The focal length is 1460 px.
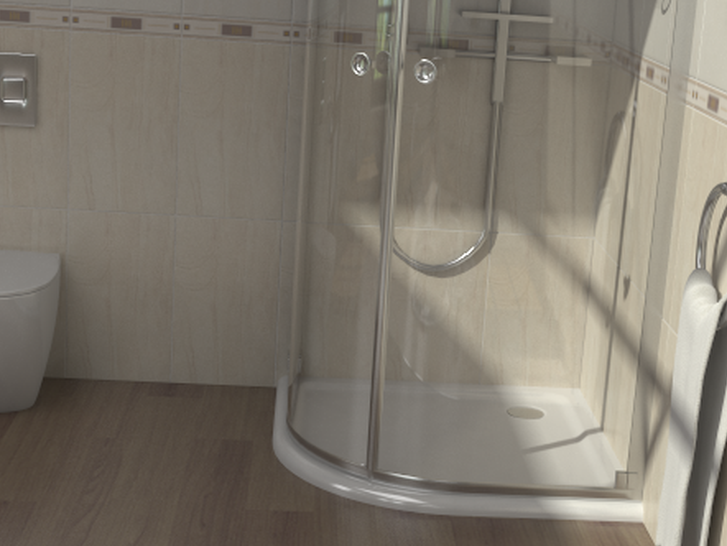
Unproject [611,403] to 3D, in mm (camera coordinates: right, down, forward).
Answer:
(587, 310, 3440)

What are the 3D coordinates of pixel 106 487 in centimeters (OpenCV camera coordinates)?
(-61, 51, 352)

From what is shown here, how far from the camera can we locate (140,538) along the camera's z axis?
3.25 m

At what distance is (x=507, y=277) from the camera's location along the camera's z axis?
11.0ft

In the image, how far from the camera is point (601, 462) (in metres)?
3.48

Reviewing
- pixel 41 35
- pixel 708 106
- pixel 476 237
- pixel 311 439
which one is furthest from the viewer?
pixel 41 35

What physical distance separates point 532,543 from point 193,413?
115 centimetres

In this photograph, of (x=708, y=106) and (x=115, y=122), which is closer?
(x=708, y=106)

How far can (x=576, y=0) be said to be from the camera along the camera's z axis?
3213 mm

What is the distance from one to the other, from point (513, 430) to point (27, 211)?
1.59 meters

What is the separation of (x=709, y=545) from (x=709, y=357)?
0.38 m

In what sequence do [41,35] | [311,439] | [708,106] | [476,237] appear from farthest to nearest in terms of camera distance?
[41,35] > [311,439] > [476,237] > [708,106]

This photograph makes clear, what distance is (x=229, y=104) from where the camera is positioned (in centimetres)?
412

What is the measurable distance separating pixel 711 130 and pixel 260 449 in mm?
1472

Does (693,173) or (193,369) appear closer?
(693,173)

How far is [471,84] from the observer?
3257mm

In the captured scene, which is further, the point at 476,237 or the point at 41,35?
the point at 41,35

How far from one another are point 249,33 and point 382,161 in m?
0.89

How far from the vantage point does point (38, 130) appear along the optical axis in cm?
412

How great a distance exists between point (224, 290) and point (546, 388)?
1.19m

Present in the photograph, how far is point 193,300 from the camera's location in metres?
4.25

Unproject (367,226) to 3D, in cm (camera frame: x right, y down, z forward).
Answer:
(1, -11, 342)

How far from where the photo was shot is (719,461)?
278cm
